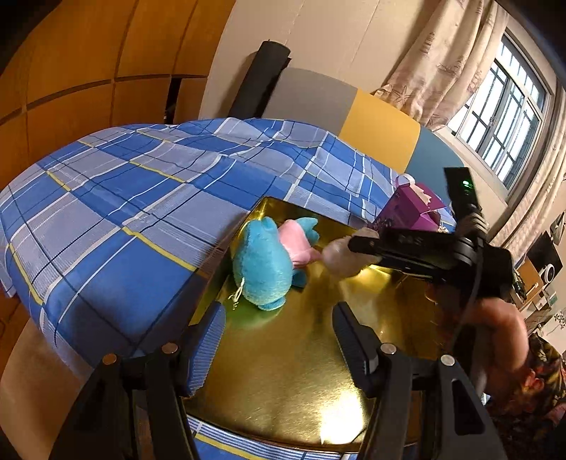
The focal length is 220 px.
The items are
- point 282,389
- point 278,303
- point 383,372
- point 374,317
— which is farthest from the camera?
point 374,317

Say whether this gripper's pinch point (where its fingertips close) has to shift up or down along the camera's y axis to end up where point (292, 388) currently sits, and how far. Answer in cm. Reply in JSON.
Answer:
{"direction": "down", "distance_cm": 9.3}

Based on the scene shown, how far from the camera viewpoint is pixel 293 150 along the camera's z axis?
601 millimetres

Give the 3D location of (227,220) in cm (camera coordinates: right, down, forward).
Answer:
(-7.4, -4.0, 31.7)

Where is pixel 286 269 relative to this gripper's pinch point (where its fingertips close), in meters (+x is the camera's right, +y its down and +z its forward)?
(0.008, -0.013, 0.078)

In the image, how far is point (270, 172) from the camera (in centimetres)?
47.8

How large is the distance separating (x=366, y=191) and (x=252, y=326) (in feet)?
1.906

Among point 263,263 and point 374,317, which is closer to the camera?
point 263,263

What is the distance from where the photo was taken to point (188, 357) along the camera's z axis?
0.070m

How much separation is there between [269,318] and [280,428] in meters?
0.113

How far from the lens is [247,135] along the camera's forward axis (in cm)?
64.7

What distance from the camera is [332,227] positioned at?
314mm

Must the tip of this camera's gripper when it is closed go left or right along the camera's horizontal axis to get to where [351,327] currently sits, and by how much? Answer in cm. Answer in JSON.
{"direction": "right", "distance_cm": 3.3}

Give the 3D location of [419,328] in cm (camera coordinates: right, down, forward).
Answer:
(19.9, 11.5, 24.5)

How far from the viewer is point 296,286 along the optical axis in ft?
0.845

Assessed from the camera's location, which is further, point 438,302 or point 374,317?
point 374,317

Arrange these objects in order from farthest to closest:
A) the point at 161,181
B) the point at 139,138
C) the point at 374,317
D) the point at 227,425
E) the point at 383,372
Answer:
the point at 139,138, the point at 161,181, the point at 374,317, the point at 227,425, the point at 383,372

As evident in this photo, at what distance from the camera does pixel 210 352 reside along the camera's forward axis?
8.8 centimetres

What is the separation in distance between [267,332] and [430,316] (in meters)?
0.221

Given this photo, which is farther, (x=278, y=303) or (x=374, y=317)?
(x=374, y=317)

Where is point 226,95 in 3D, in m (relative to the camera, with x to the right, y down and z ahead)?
(-0.322, -0.962, 1.101)

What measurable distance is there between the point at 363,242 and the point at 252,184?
0.862ft

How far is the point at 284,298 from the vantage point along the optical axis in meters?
0.223

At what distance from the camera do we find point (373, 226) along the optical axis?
412mm

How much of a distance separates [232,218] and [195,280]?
12.9 cm

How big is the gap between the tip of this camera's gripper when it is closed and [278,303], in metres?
0.089

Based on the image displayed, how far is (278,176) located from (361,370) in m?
0.452
